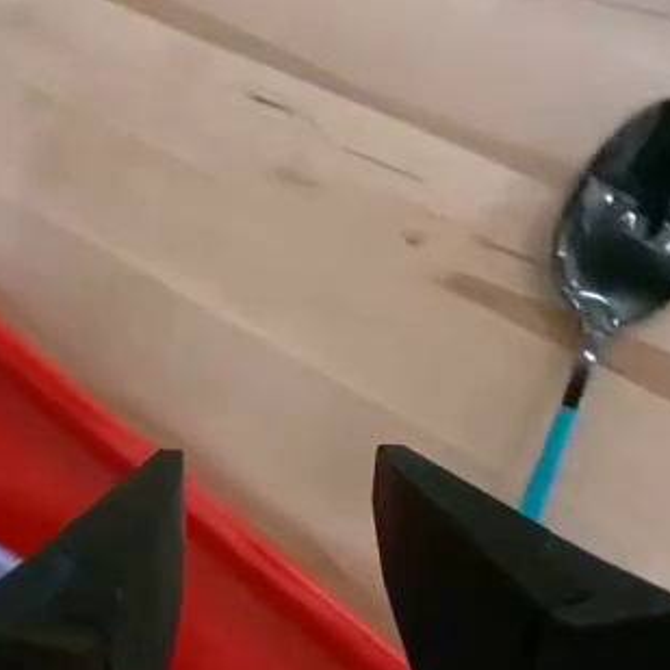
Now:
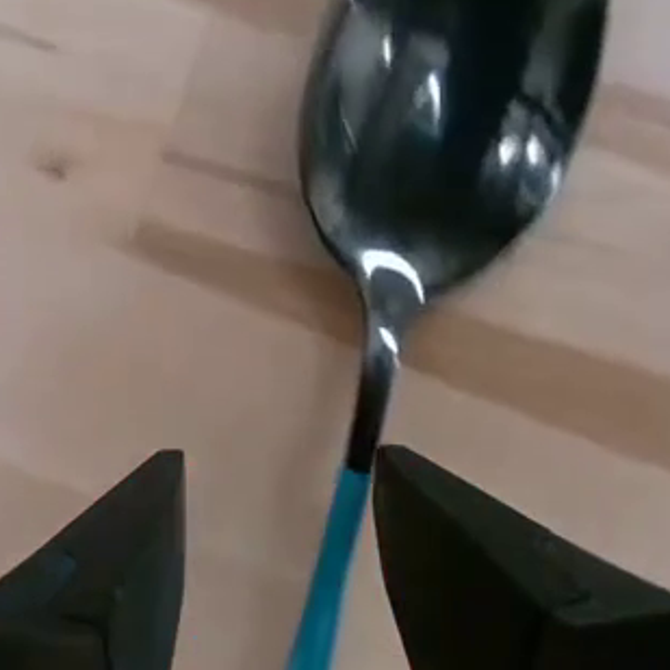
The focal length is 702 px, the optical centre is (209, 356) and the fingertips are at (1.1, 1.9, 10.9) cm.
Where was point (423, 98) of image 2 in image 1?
[626, 223]
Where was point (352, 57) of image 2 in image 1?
[590, 199]
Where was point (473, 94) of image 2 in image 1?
[653, 223]
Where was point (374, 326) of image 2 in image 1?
[585, 340]
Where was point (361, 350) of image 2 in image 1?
[576, 352]
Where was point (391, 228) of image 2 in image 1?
[602, 286]
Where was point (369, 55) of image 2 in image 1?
[599, 198]
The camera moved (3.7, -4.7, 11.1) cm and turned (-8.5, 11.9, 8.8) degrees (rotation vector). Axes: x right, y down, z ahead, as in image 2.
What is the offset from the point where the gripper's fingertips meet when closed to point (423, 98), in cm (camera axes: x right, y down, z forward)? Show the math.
Same point in image 1: (626, 223)
Lens distortion: small, but the shift is too small to rely on once the turn is undone
Depth ≈ 10.3 cm
Right of the camera = (x - centre x) · depth / focal length = (423 - 209) · 10.3 / 702 = 3.1 cm
Down from the camera = (y - centre y) · depth / focal length = (98 - 356) · 10.3 / 702 = -3.8 cm
Offset = (right, down, depth) - fingertips = (3.1, -3.8, 10.3) - (1.1, 1.9, 10.9) = (2.0, -5.7, -0.6) cm
Between the fingers? no
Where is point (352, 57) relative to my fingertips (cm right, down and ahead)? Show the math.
Same point in image 1: (590, 199)
Lens distortion: too large to triangulate
Depth ≈ 10.3 cm
Right of the camera = (x - centre x) · depth / focal length = (352 - 209) · 10.3 / 702 = 2.1 cm
Down from the camera = (y - centre y) · depth / focal length = (57 - 356) · 10.3 / 702 = -4.4 cm
Offset = (right, down, depth) - fingertips = (2.1, -4.4, 10.3) - (1.1, 1.9, 10.9) = (1.0, -6.3, -0.6) cm
Between the fingers? no
